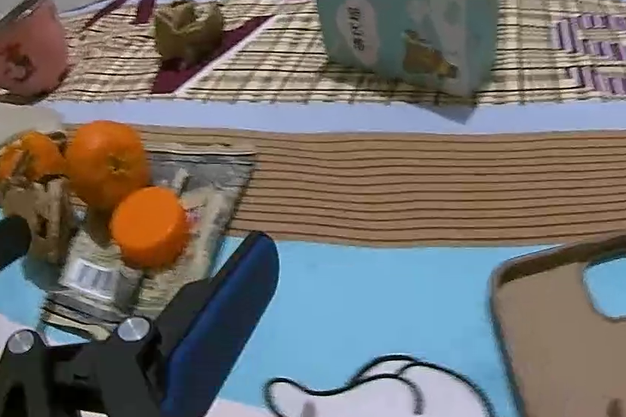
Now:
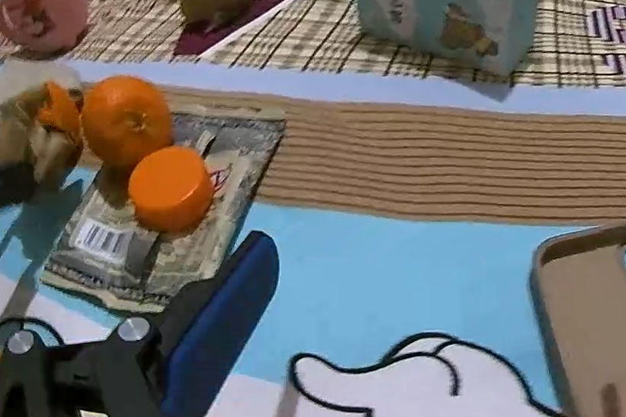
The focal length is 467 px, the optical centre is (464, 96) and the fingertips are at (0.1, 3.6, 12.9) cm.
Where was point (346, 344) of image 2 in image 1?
[317, 368]
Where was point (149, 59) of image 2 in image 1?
[128, 97]
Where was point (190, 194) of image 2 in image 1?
[168, 232]
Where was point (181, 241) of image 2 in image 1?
[163, 276]
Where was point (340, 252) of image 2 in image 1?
[308, 281]
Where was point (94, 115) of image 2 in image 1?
[76, 162]
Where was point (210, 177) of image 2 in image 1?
[186, 214]
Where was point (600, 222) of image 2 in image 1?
[561, 240]
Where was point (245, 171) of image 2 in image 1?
[219, 208]
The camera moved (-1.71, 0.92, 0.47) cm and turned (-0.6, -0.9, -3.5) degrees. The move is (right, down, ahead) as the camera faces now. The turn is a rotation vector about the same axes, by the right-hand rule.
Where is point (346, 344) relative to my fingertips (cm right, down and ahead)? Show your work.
Same point in image 1: (317, 368)
Lens distortion: too large to triangulate
Depth ≈ 14.1 cm
Right of the camera ≈ -4.0 cm
Down from the camera ≈ 8.6 cm
Offset = (right, down, depth) − fingertips = (-4.0, 8.6, 14.1) − (0.1, 3.6, 12.9) = (-4.1, 5.0, 1.2) cm
Would closing now pinch that exact spot? no
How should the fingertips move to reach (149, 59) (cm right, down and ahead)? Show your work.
Same point in image 1: (128, 97)
Lens distortion: too large to triangulate
Depth ≈ 26.8 cm
Right of the camera ≈ -21.7 cm
Down from the camera ≈ -2.5 cm
Offset = (right, down, depth) − fingertips = (-21.7, -2.5, 26.8) − (0.1, 3.6, 12.9) = (-21.8, -6.1, 13.9) cm
Would closing now pinch that exact spot? no
